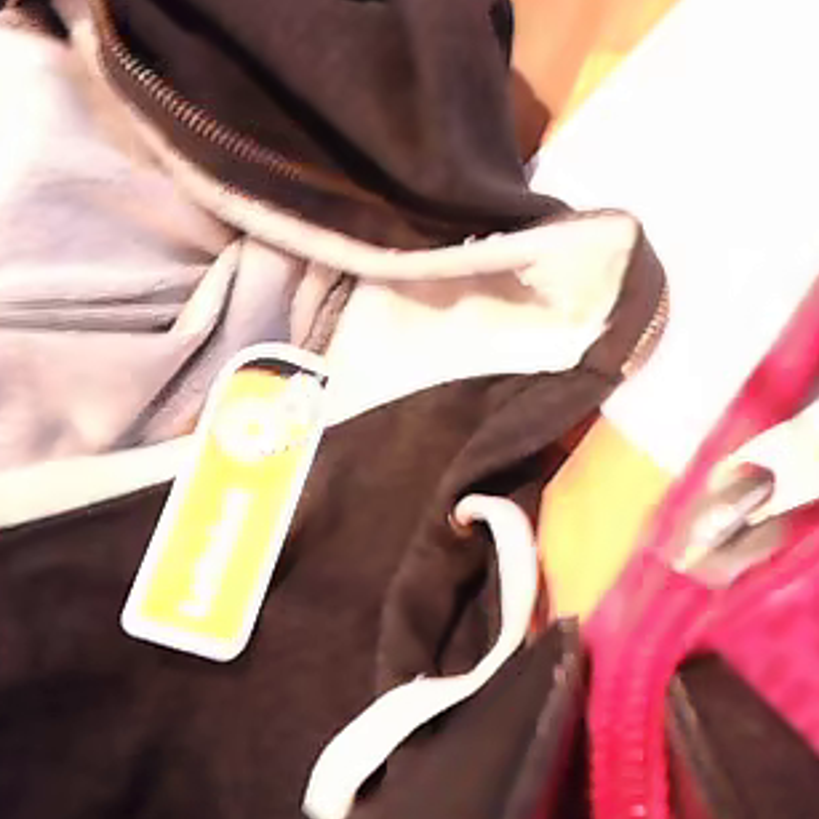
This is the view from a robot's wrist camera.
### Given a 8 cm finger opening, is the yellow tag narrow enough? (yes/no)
Yes

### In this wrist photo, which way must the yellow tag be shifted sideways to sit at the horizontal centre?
Right

